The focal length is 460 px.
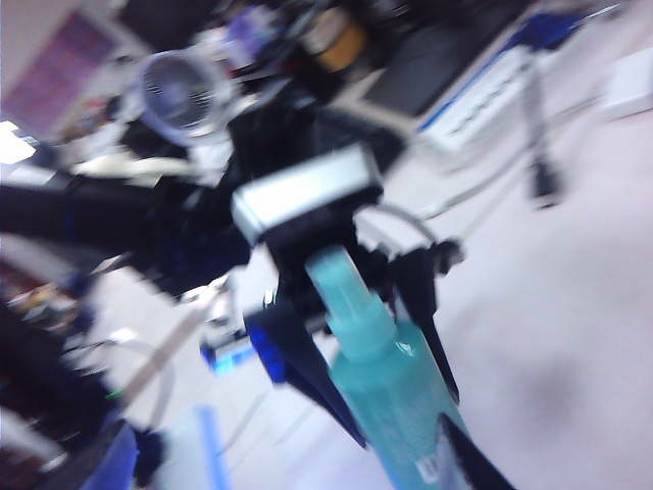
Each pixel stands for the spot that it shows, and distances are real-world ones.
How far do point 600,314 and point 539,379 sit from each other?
54 mm

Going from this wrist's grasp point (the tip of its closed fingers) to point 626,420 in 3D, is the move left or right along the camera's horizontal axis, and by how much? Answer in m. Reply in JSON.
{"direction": "right", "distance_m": 0.162}

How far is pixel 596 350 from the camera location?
27.4 centimetres

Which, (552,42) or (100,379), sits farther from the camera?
(100,379)

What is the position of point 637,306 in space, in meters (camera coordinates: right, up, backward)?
(0.179, -0.037, -0.273)

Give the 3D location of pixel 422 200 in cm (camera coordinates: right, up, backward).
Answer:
(9.8, 4.6, -50.0)

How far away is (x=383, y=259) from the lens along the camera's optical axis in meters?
0.261

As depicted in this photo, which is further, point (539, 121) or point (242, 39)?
point (242, 39)

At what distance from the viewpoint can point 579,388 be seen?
0.269 meters

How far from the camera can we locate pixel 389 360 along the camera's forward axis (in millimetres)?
194

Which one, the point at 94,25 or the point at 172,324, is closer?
the point at 172,324

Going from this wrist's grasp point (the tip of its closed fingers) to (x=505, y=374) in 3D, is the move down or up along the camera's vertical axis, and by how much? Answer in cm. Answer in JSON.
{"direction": "down", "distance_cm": 4.9}

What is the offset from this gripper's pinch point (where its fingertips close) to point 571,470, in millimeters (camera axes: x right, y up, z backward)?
(136, -83, -150)

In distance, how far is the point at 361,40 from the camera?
87.5cm

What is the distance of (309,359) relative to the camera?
0.755ft

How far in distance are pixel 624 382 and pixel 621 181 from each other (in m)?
0.152

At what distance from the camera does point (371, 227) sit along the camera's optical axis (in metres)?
0.542

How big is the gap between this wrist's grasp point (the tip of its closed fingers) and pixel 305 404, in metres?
0.357

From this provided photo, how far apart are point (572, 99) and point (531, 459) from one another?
318 mm

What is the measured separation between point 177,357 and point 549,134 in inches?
23.43

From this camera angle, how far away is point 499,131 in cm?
46.9

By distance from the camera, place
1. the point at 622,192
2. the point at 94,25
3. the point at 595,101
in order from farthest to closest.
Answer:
the point at 94,25 → the point at 595,101 → the point at 622,192

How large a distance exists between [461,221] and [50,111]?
3.531m

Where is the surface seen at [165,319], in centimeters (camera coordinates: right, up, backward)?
(-30.8, -14.0, -86.1)

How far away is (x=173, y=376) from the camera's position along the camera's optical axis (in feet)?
2.260

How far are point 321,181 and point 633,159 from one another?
264 mm

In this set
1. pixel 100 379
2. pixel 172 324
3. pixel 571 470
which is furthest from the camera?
pixel 172 324
